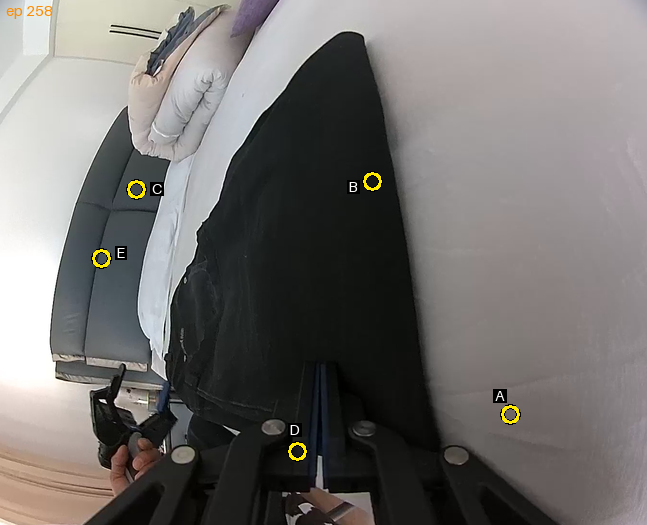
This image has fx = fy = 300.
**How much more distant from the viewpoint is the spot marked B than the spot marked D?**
around 5 centimeters

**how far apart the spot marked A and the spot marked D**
around 6 centimeters

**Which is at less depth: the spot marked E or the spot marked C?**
the spot marked E

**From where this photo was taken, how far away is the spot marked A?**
around 6 centimeters

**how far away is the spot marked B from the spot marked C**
around 197 centimeters

